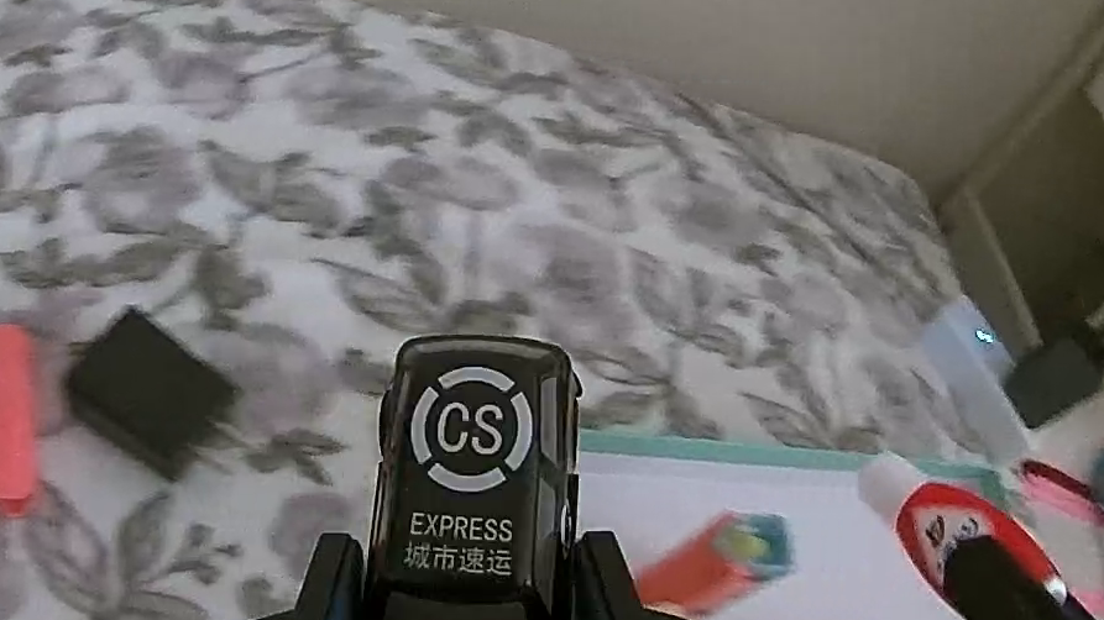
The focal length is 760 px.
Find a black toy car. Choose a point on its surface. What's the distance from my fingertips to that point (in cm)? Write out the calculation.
Where the fingertips would meet: at (457, 559), depth ≈ 13.1 cm
Black toy car: at (465, 607), depth ≈ 9.9 cm
Ahead = object depth - fingertip depth = 9.9 - 13.1 = -3.2 cm
Right of the fingertips ≈ 0.1 cm
Down from the fingertips ≈ -0.2 cm
Distance = √(ahead² + right² + down²) = √((-3.2)² + 0.1² + (-0.2)²) = 3.2 cm
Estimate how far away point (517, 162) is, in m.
0.388
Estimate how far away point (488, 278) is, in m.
0.338
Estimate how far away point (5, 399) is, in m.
0.227
